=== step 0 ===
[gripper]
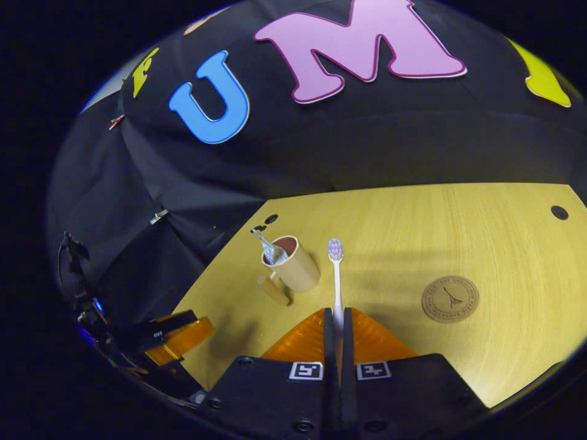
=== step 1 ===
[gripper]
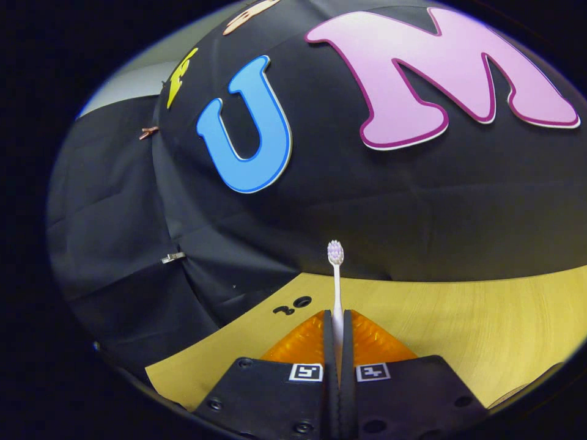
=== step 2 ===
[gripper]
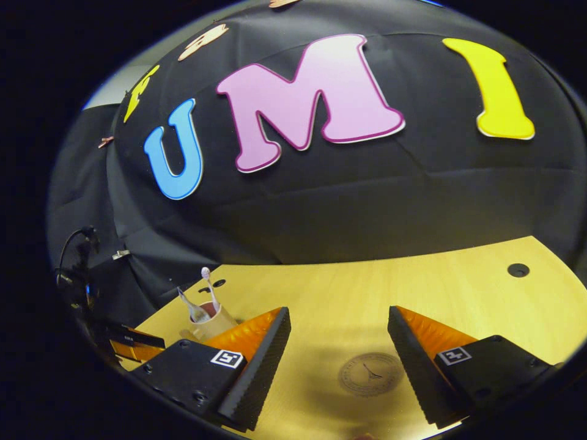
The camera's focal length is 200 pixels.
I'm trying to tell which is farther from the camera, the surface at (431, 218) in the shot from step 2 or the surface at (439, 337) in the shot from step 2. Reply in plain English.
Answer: Farther: the surface at (431, 218) in the shot from step 2
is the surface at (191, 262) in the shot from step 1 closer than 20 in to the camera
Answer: no
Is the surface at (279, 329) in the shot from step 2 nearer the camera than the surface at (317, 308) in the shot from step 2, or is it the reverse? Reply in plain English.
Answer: The surface at (279, 329) in the shot from step 2 is closest.
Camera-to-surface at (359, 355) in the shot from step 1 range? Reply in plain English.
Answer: That's 2.8 in.
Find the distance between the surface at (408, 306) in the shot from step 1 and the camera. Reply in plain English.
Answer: The depth is 11.7 in.
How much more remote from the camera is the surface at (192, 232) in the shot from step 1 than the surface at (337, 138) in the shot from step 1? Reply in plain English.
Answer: by 20.9 in
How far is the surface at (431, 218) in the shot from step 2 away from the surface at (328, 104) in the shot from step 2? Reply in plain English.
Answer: approx 13.3 in
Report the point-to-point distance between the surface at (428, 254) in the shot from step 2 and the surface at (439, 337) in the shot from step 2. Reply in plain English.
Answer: Estimated: 15.5 in.
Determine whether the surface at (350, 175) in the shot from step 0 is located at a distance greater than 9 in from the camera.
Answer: yes
